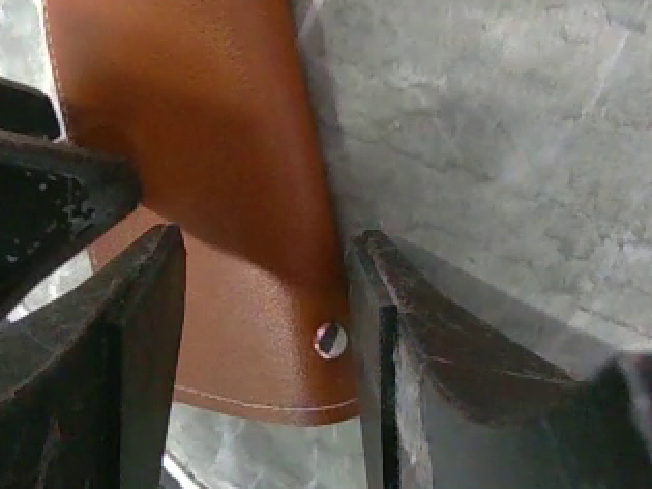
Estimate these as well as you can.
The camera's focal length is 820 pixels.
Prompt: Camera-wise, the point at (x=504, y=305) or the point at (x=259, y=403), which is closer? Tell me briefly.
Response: Should be the point at (x=504, y=305).

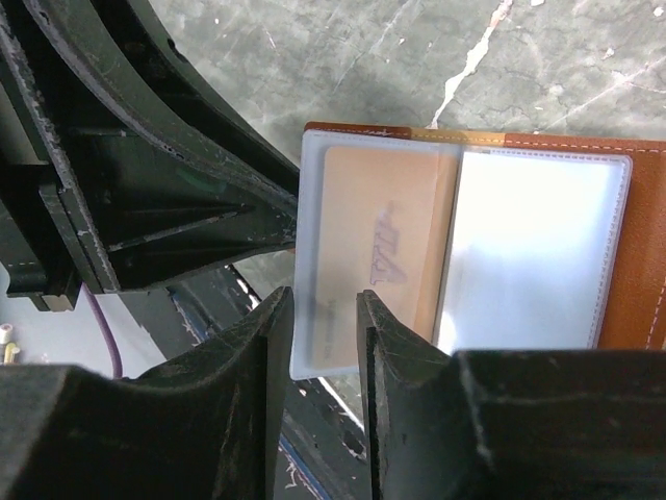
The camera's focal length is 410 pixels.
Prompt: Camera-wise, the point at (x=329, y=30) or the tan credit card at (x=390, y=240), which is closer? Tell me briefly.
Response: Should be the tan credit card at (x=390, y=240).

